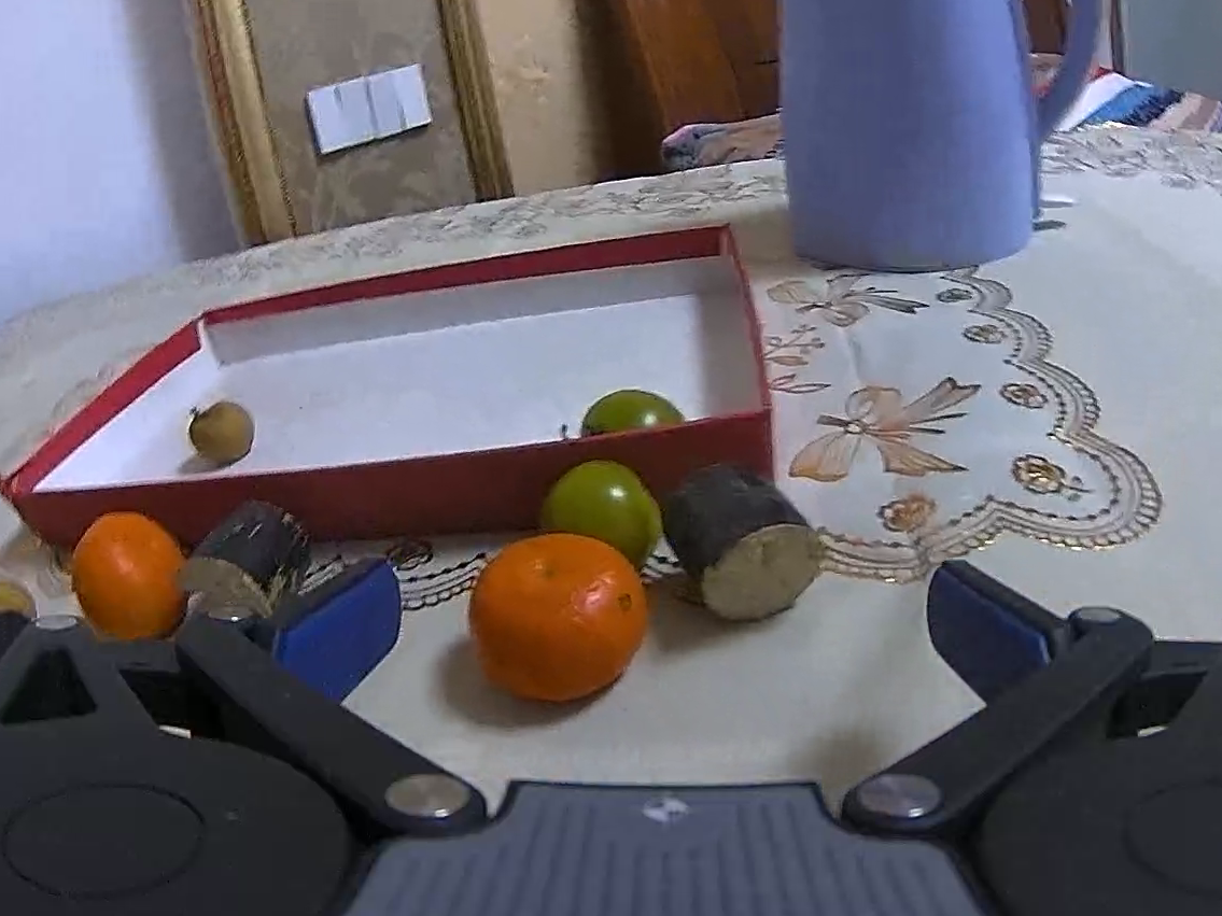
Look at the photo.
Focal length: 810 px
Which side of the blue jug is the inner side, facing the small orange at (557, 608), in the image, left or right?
Left.
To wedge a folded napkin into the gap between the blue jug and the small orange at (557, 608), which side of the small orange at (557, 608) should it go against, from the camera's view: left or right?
Right.
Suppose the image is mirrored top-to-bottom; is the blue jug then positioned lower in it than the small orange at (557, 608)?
Yes.
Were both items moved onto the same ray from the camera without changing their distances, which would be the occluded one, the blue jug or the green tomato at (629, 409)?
The blue jug.
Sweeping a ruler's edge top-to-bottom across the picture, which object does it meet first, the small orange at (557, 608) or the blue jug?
The blue jug.
